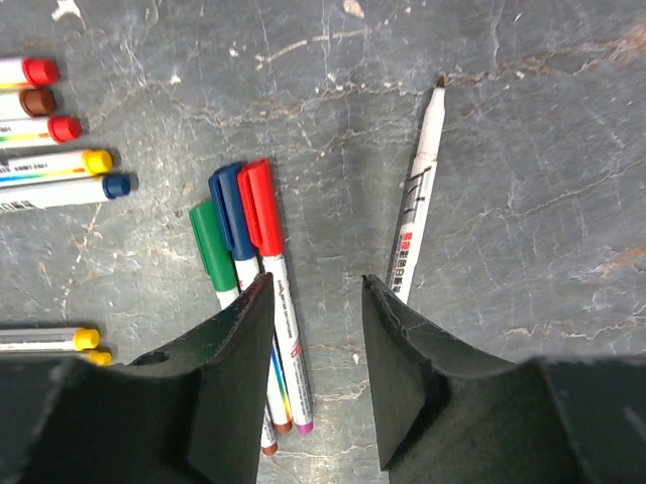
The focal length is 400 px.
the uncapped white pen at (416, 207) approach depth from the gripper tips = 39 millimeters
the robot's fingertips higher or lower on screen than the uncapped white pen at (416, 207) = lower
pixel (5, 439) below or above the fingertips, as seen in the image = below
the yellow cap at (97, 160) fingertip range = 104 millimeters
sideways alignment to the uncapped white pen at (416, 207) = right 43 millimeters
